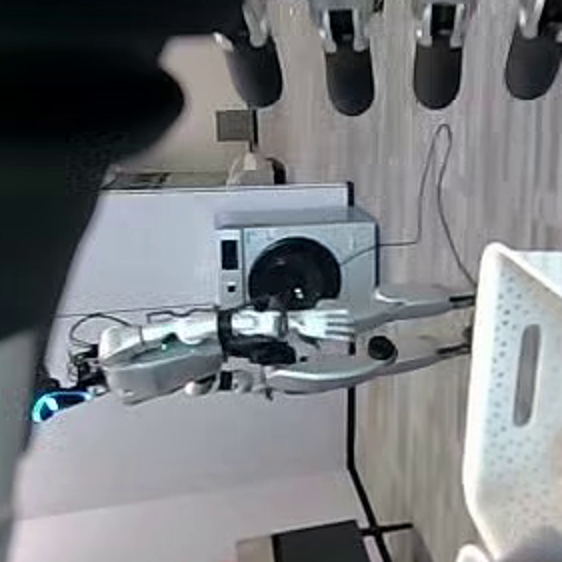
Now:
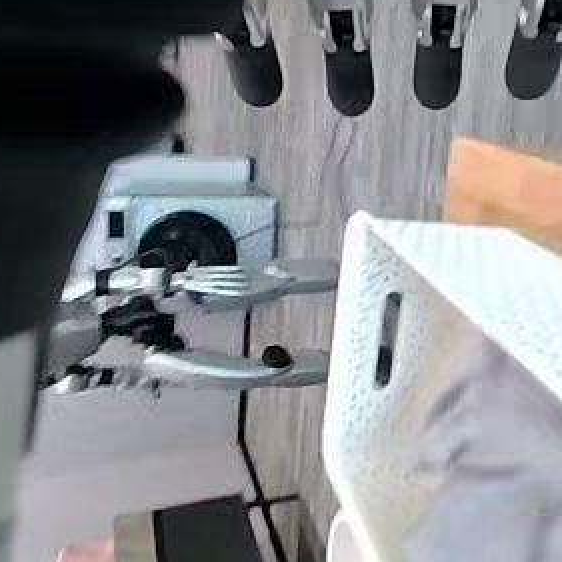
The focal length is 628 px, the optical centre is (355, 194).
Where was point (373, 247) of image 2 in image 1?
[508, 277]
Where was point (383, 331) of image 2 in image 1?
[521, 366]
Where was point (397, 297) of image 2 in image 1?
[536, 330]
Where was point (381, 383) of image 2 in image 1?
[521, 420]
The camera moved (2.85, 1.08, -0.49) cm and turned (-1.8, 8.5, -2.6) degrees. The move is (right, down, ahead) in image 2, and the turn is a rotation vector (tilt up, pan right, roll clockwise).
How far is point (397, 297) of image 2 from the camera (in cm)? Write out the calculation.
Same point in image 1: (536, 330)
Lens distortion: small
Corrected for the turn = (536, 330) rotated by (1.8, -8.5, 2.6) degrees = (432, 311)
Disparity in x = 432 - 397 = 35 px
Pixels from centre = 432 - 355 = 77 px
Depth = (focal length × move right - pixels from centre × move ahead) / disparity = (628 × 2.85 - 77 × (-0.49)) / 35 = (1789.8 - (-37.73)) / 35 = 1827.53 / 35 = 52.2 cm
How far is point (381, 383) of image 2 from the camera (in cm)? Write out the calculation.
Same point in image 1: (521, 420)
Lens distortion: small
Corrected for the turn = (521, 420) rotated by (1.8, -8.5, 2.6) degrees = (414, 397)
Disparity in x = 414 - 381 = 33 px
Pixels from centre = 414 - 355 = 59 px
Depth = (focal length × move right - pixels from centre × move ahead) / disparity = (628 × 2.85 - 59 × (-0.49)) / 33 = (1789.8 - (-28.91)) / 33 = 1818.71 / 33 = 55.1 cm
